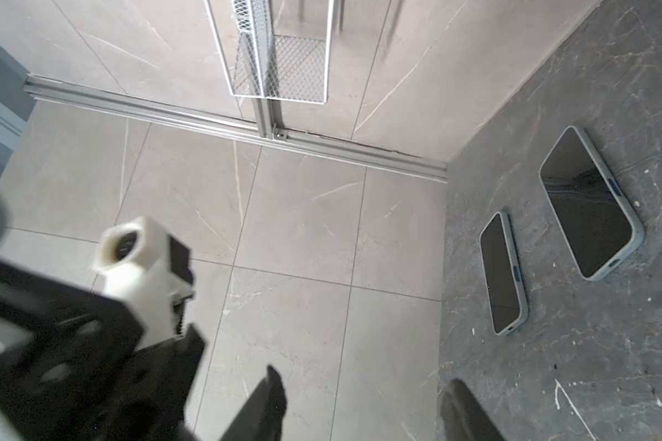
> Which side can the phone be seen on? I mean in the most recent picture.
Right.
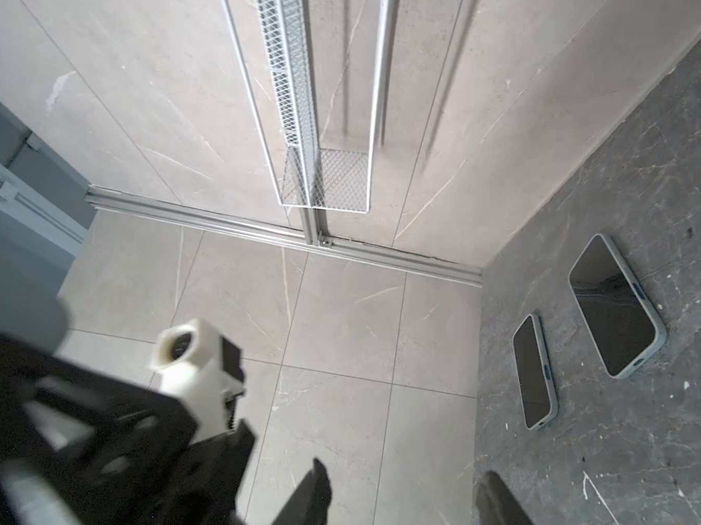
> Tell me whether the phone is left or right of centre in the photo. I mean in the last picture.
Right.
